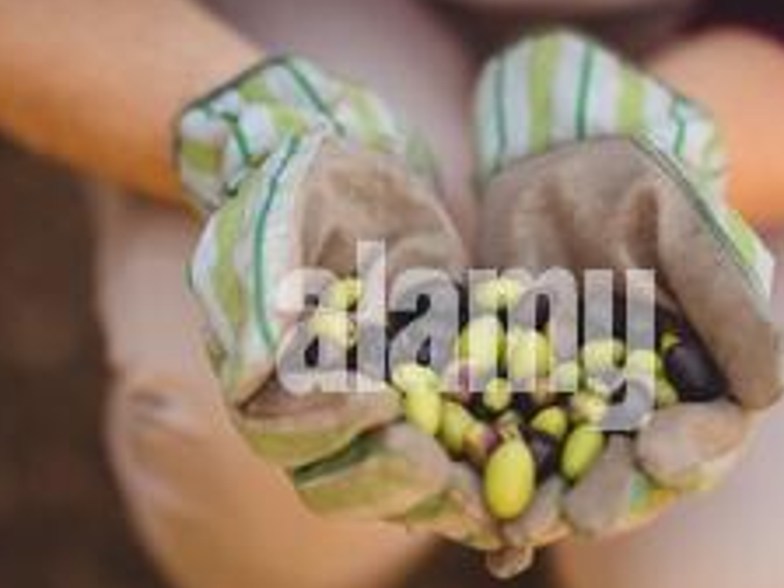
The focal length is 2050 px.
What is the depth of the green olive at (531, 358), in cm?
77.0
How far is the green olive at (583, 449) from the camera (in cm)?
75.9
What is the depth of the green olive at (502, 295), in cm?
79.1
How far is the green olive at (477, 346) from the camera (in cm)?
77.1
